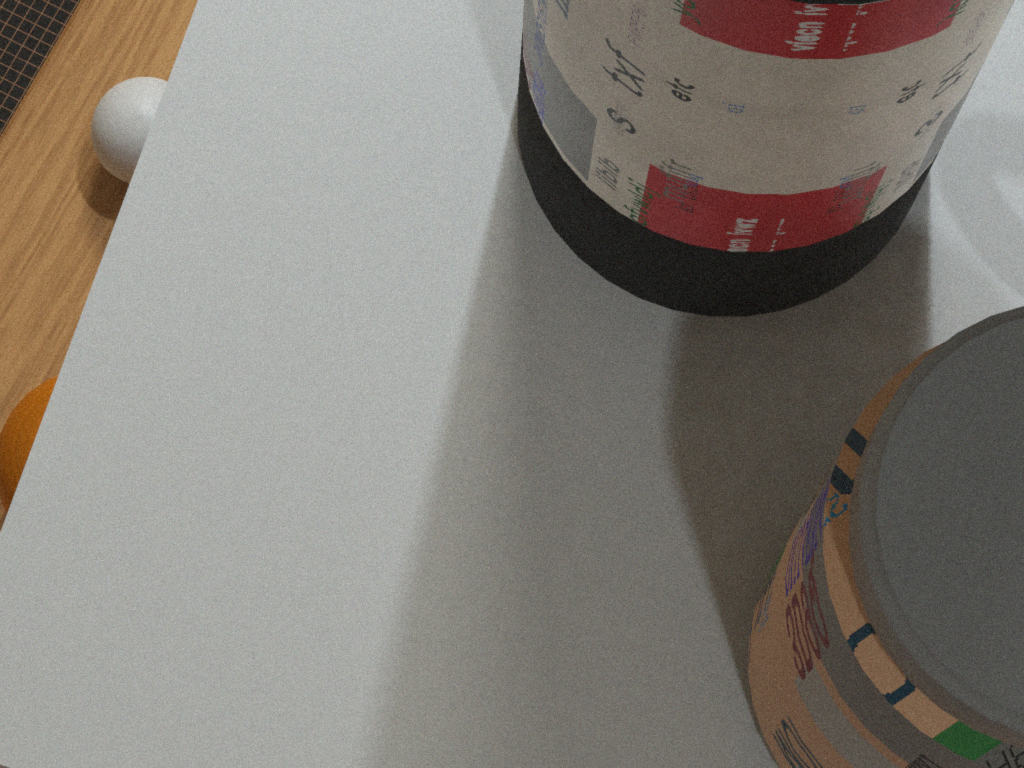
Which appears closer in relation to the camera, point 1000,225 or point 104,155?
point 1000,225

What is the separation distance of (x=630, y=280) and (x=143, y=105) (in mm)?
567

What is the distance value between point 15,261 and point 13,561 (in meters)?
0.586

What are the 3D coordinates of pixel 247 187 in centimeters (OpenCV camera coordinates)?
(-4.8, -3.6, 54.1)

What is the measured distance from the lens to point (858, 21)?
39.8cm

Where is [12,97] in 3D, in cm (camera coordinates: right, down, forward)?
(-30.7, -17.6, 183.1)

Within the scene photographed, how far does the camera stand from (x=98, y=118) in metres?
1.077

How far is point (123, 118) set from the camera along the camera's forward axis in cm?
107.0

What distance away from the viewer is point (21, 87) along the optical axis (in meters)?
1.833

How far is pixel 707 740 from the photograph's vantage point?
20.38 inches

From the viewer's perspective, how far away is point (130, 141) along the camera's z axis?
1.070m

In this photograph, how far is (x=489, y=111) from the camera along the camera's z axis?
21.49 inches

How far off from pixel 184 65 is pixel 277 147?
23mm

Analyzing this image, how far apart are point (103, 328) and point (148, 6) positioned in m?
0.606

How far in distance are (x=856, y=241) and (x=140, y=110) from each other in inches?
23.41

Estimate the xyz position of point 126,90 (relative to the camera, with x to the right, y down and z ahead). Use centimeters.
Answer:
(-13.9, -10.6, 107.5)

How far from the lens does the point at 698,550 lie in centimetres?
52.6

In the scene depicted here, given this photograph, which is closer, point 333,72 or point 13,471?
point 333,72

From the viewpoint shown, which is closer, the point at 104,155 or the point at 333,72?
the point at 333,72

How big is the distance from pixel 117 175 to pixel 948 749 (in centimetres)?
71.6

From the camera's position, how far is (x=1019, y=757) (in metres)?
0.406
